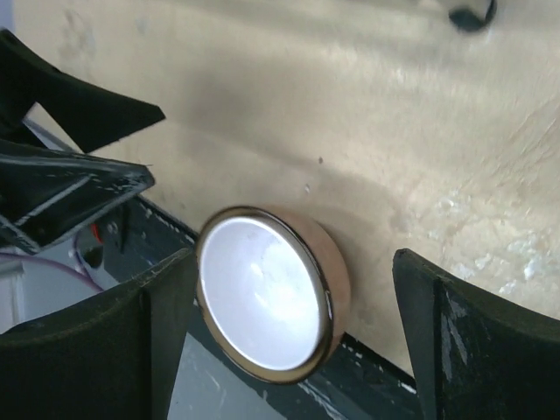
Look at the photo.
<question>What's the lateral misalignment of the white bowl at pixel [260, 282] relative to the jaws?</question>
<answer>The off-center distance of the white bowl from the gripper centerline is 2.9 centimeters left.</answer>
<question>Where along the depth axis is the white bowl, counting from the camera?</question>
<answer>The white bowl lies at roughly 30.0 centimeters from the camera.</answer>
